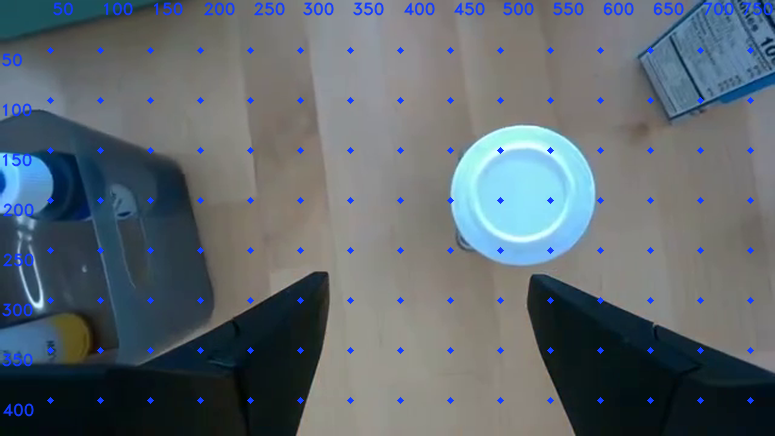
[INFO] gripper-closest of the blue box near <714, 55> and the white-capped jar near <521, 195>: white-capped jar
